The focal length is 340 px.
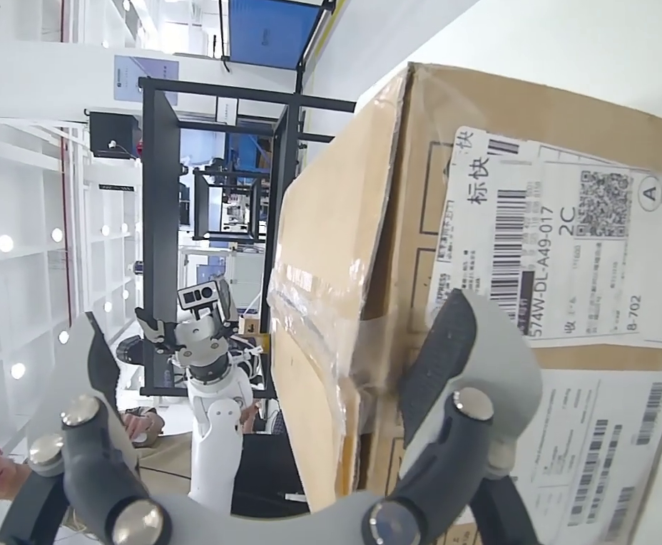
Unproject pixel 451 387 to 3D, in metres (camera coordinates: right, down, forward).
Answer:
(0.026, 0.026, 0.077)

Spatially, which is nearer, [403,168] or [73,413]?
[73,413]

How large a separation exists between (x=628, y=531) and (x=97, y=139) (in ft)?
15.41

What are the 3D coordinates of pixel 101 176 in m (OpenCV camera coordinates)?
(-3.299, -1.356, 4.546)

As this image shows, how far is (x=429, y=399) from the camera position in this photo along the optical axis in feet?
0.27

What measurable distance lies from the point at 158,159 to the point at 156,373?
21.86 inches

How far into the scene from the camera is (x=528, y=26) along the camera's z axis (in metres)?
0.28

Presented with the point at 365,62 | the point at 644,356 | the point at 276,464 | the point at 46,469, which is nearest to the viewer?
the point at 46,469

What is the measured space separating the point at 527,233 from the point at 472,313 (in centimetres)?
7.9

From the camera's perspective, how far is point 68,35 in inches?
134.82

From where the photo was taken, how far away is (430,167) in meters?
0.13

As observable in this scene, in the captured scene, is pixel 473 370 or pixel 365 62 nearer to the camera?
pixel 473 370

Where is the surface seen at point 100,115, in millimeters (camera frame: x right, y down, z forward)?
(-2585, -1764, 3535)

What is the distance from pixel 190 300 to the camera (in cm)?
51.4

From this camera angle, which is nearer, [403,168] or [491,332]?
[491,332]

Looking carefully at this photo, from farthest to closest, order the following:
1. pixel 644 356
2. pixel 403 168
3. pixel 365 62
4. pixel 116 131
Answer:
pixel 116 131
pixel 365 62
pixel 644 356
pixel 403 168

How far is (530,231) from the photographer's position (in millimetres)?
146

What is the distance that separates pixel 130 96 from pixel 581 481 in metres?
4.61

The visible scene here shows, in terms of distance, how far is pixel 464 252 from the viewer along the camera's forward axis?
0.452ft

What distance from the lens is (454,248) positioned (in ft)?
0.45

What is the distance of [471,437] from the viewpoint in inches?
2.71

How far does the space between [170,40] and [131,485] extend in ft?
19.05

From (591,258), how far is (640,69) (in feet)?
0.44
